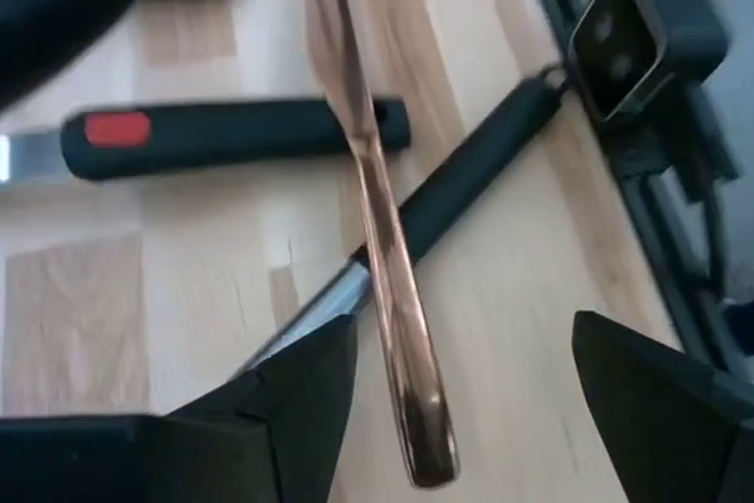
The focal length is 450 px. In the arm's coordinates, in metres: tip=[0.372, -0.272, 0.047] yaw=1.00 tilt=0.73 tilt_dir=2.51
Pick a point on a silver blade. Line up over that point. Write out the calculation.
Silver blade: at (23, 155)
Where the gripper would land: (450, 367)
Offset right in the image ≈ -0.148 m
Offset up in the image ≈ 0.066 m
Image right, in the arm's axes = (cos(yaw), sin(yaw)) = (cos(1.00), sin(1.00)) = (0.540, 0.841)
Image up, in the arm's axes = (-sin(yaw), cos(yaw)) = (-0.841, 0.540)
Move = offset right × image right + offset up × image up = -0.148 × (0.540, 0.841) + 0.066 × (-0.841, 0.540) = (-0.135, -0.089) m
Goal = tip + move = (0.372, -0.272) + (-0.135, -0.089) = (0.237, -0.361) m
Length of the move = √((-0.135)² + (-0.089)²) = 0.162 m
Already lined up (within 0.02 m)? 0.162 ≥ 0.02, so no
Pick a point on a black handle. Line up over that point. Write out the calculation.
Black handle: at (475, 162)
Where the gripper would land: (450, 367)
Offset right in the image ≈ 0.009 m
Offset up in the image ≈ 0.073 m
Image right, in the arm's axes = (cos(yaw), sin(yaw)) = (cos(1.00), sin(1.00)) = (0.540, 0.841)
Image up, in the arm's axes = (-sin(yaw), cos(yaw)) = (-0.841, 0.540)
Move = offset right × image right + offset up × image up = 0.009 × (0.540, 0.841) + 0.073 × (-0.841, 0.540) = (-0.057, 0.047) m
Goal = tip + move = (0.372, -0.272) + (-0.057, 0.047) = (0.315, -0.225) m
Length of the move = √((-0.057)² + 0.047²) = 0.074 m
Already lined up (within 0.02 m)? 0.074 ≥ 0.02, so no
